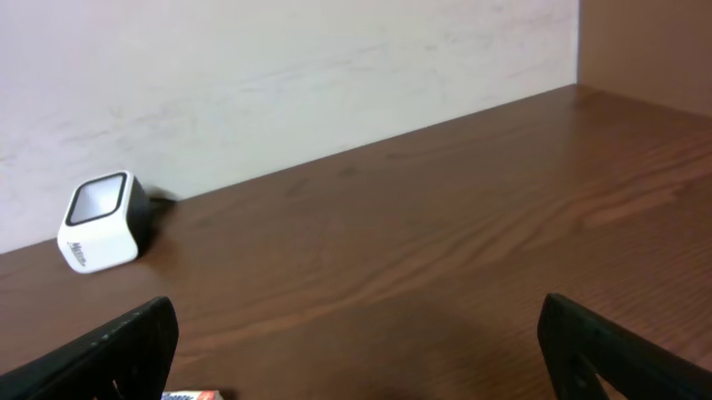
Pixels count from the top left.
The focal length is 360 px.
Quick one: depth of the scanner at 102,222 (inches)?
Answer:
About 17.4 in.
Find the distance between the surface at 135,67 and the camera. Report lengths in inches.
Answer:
It's about 19.4 in away.
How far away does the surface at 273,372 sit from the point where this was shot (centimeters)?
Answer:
Looks like 27.7 cm.
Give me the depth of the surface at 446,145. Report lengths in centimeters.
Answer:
Looks like 54.2 cm.
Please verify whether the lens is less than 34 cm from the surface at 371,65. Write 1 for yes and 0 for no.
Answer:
0
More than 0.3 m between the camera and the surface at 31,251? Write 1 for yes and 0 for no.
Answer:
1
